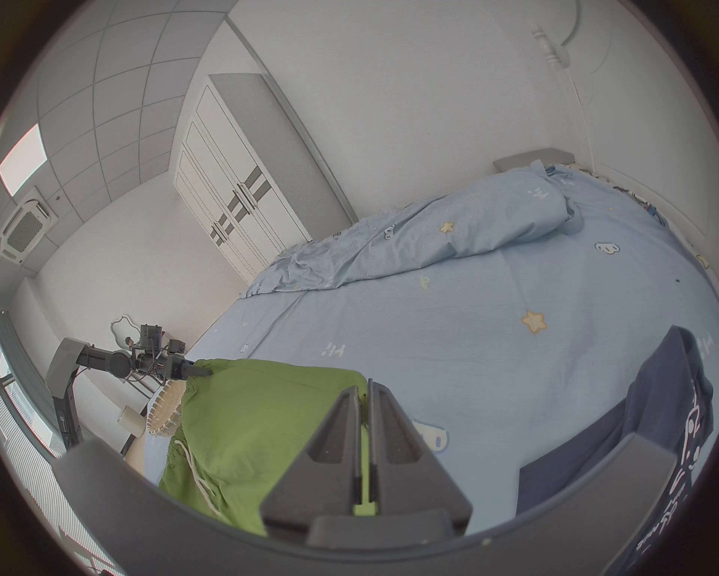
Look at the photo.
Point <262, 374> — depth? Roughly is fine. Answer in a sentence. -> Along the camera's viewing axis, point <262, 374> is 12in out.
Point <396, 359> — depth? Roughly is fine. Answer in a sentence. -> Along the camera's viewing axis, point <396, 359> is 11in out.
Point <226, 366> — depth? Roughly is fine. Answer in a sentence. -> Along the camera's viewing axis, point <226, 366> is 14in out.
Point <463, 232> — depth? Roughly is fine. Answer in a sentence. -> Along the camera's viewing axis, point <463, 232> is 15in out.
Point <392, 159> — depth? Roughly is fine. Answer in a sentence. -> Along the camera's viewing axis, point <392, 159> is 47in out.
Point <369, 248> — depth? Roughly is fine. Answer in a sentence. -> Along the camera's viewing axis, point <369, 248> is 22in out.
